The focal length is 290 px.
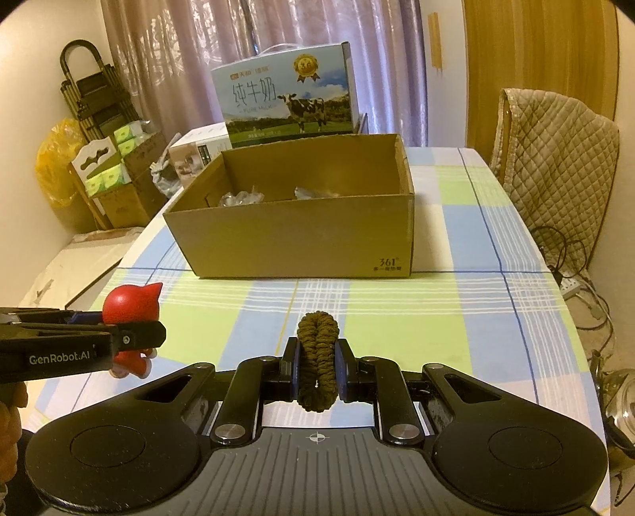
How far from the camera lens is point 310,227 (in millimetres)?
352

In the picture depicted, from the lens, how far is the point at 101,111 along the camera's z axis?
131.4 centimetres

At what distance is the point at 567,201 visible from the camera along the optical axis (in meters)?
0.595

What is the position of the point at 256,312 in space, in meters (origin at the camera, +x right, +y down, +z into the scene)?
(-0.082, 0.050, 0.395)

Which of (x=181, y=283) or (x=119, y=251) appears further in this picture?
(x=119, y=251)

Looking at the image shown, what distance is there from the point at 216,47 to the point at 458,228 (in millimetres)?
1620

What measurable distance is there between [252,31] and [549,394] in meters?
1.746

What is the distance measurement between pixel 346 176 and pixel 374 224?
0.218m

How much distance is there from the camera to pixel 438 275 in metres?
0.387

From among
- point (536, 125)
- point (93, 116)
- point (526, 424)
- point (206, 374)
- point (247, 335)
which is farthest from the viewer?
point (93, 116)

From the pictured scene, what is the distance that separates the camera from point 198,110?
151.9 centimetres

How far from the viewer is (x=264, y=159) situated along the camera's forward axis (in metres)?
0.515

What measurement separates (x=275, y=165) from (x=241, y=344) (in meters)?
0.335

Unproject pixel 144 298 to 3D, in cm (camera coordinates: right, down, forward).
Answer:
(-12.3, 1.7, 18.6)

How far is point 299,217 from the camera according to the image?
344 mm

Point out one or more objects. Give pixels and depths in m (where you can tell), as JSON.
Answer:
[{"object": "power strip", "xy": [571, 285], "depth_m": 0.633}, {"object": "folded brown braided rope", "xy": [317, 357]}]

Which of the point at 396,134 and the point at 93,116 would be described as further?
the point at 93,116

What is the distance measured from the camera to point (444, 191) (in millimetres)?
533
